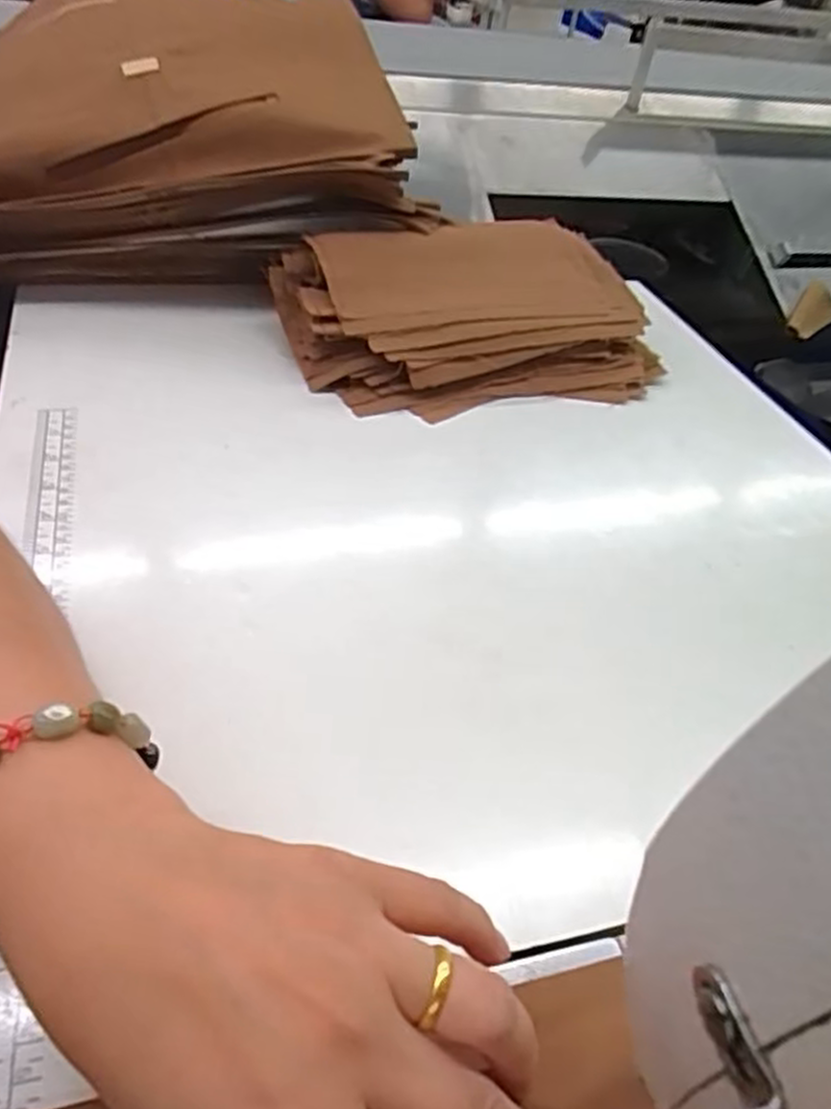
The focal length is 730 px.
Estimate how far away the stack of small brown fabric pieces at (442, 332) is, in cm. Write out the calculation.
Endpoints: (285, 335), (644, 310)
Physical span: about 26.0 cm
Apparent span = sqrt((644 - 285)^2 + (335 - 310)^2) = 360 px
Distance = focal length * physical span / apparent span = 730 * 26.0 / 360 = 52.7 cm
